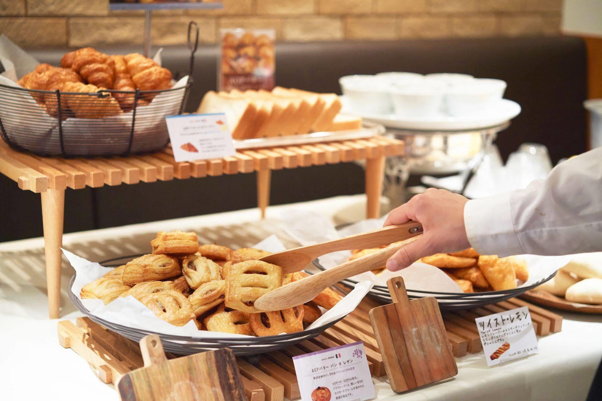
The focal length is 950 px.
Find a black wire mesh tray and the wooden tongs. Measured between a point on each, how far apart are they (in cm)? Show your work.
Black wire mesh tray: pixel (204, 341), depth ≈ 113.2 cm
Wooden tongs: pixel (335, 272), depth ≈ 119.0 cm
Difference across the image ≈ 17.5 cm
Depth difference = 119.0 - 113.2 = 5.8 cm
Distance = √(difference across the image² + depth difference²) = √(17.5² + 5.8²) = 18.4 cm
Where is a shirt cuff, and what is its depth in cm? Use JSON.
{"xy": [492, 225], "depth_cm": 119.5}
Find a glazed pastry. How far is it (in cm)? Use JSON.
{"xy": [89, 101], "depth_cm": 138.7}
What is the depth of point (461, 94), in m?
1.785
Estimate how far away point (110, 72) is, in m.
1.464
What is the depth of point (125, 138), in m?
1.454
